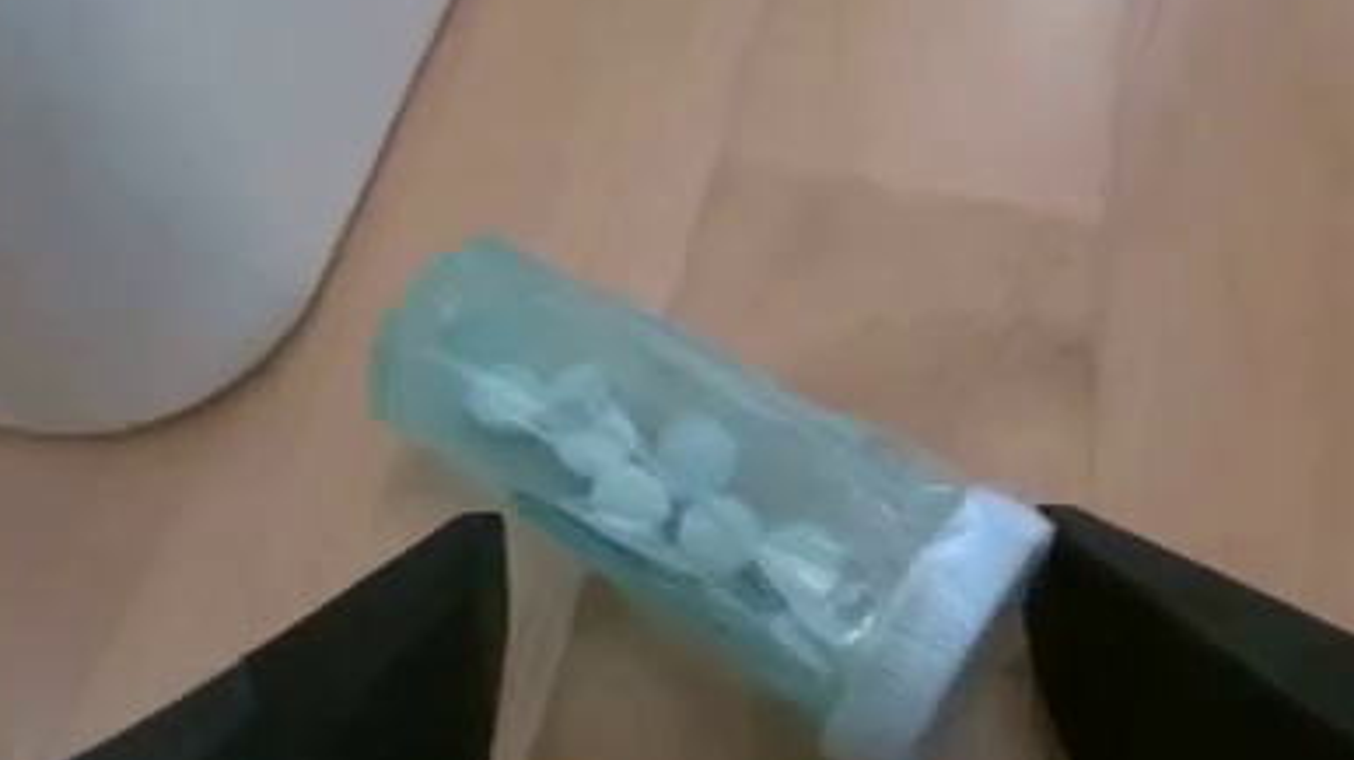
the pale teal bottle span across: 0.9 inches
the pale teal bottle distance from viewpoint: 3.9 inches
